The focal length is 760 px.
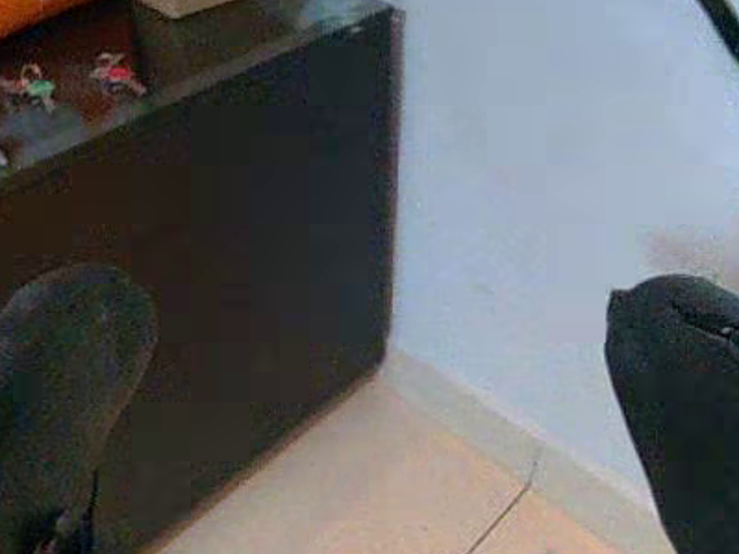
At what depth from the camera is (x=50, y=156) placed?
0.536m

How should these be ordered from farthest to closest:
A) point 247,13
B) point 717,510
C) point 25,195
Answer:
point 247,13 > point 25,195 > point 717,510

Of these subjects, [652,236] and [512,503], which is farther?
[512,503]

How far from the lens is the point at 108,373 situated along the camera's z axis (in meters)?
0.090

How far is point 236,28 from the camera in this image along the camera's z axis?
682 mm

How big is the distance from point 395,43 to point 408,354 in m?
0.436

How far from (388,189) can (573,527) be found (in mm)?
453

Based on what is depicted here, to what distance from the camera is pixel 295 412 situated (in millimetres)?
938

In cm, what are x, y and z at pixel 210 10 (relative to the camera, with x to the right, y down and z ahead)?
(-15.4, -25.9, 71.3)

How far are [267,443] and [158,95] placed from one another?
1.607 ft

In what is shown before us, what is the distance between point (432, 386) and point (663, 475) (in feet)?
3.067

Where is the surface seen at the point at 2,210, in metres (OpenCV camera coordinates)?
(-0.266, -0.048, 0.527)

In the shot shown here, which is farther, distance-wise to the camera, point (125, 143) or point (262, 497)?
point (262, 497)

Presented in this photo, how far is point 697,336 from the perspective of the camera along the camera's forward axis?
8.6cm

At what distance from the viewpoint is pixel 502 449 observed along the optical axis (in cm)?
97.1

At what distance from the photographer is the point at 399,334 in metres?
1.020

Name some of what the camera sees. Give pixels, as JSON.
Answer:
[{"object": "black table", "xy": [178, 210]}]

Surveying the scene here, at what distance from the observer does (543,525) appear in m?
0.916
